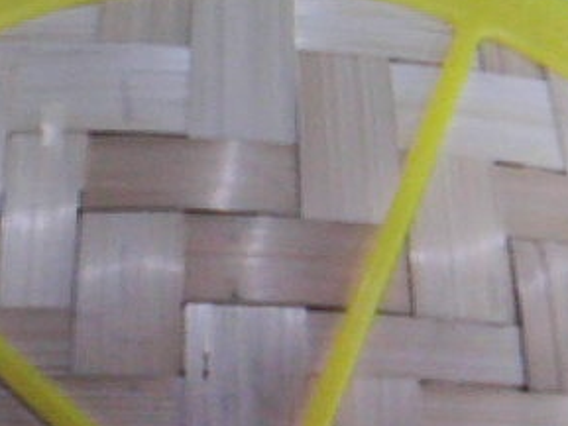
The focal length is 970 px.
[request] How far does the point at (124,295) lie from the point of view of this shot? Tell me briefly.
[reply] Somewhere near 140 millimetres.
[request] Estimate how far the point at (394,275) lies from the point at (59,269) in the physical scene. Tell me briefly.
[reply] Estimated: 50 millimetres.
[request] From where this photo was taken, how far away is the point at (42,122)? Tell me briefly.
[reply] Around 151 millimetres.
[request] Estimate the distance between the camera and the point at (284,271). Tell me briefly.
[reply] Roughly 144 millimetres.
[request] How far are the point at (284,271) and the point at (124,295) from each other? Tell me briefly.
[reply] Roughly 24 millimetres.
